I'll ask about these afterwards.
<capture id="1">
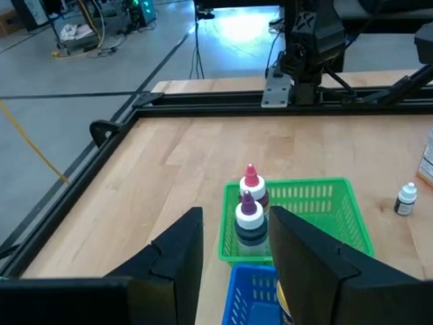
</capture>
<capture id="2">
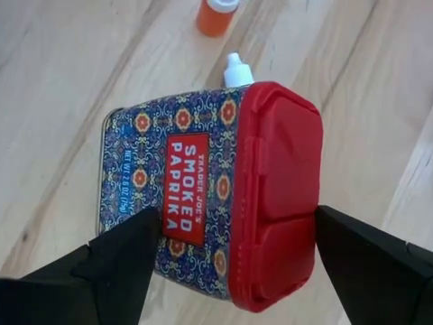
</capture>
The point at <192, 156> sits 10cm from the camera.
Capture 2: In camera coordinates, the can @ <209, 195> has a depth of 9cm.
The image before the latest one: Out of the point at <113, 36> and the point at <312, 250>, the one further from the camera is the point at <113, 36>.
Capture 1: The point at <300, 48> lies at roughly 49cm from the camera.
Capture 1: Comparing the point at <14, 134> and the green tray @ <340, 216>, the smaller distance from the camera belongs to the green tray @ <340, 216>.
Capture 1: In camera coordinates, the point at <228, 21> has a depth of 393cm.
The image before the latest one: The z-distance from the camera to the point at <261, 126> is 56cm.
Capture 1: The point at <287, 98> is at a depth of 58cm.
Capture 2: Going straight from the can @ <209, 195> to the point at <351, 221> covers 4cm.
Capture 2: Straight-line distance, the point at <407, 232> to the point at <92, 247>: 20cm.
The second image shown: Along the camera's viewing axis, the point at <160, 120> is 11cm out.
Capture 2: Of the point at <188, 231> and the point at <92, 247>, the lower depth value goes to the point at <92, 247>.
